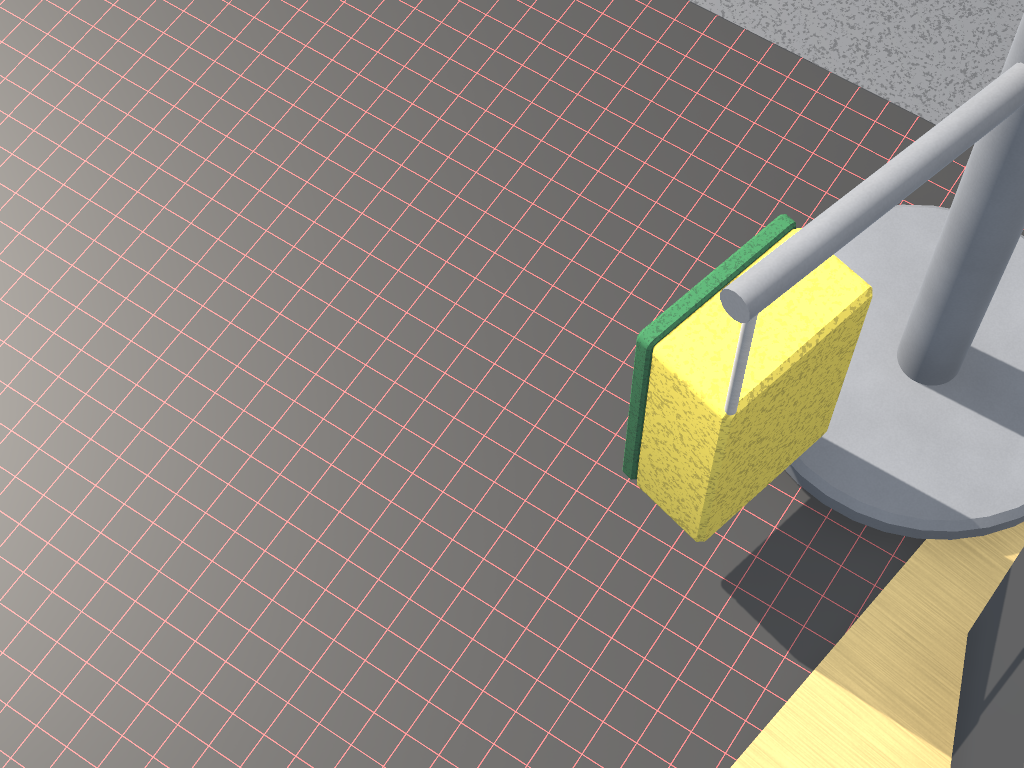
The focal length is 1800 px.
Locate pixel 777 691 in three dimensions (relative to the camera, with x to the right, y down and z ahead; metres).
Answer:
(0.094, 0.109, 0.636)

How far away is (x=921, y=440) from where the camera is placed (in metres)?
0.662

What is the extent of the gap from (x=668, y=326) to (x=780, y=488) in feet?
0.499

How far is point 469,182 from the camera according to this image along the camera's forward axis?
0.734 meters

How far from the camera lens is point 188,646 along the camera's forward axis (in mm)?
647

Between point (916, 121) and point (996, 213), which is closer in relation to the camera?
point (996, 213)

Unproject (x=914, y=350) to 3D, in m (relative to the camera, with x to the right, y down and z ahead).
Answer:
(0.147, -0.012, 0.657)

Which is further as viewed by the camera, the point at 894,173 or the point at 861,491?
the point at 861,491

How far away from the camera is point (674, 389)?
0.543m

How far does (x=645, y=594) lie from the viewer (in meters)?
0.653

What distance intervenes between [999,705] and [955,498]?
11.4 cm

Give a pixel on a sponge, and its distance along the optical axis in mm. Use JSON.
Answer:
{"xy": [776, 393], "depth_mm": 545}

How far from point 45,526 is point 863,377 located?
0.310 m

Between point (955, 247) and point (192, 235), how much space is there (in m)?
0.305

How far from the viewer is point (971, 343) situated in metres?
0.654

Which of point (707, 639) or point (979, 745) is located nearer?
point (979, 745)

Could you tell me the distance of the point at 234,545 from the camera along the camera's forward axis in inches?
26.14

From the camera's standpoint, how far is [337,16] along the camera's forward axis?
77.4cm
